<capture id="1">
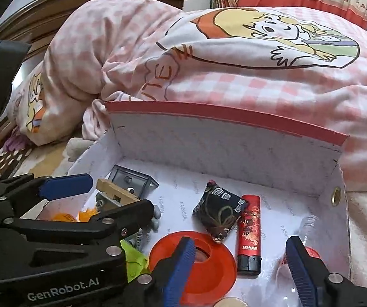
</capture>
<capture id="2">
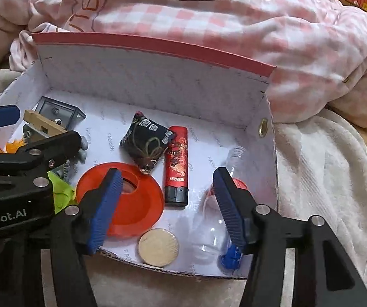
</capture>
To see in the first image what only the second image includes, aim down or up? Down.
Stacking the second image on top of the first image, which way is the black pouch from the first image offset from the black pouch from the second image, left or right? Right.
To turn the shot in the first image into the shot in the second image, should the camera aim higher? No.
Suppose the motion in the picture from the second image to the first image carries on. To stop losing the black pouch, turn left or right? Right.
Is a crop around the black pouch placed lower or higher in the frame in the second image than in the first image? Higher.
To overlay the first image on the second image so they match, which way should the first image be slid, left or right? Left.
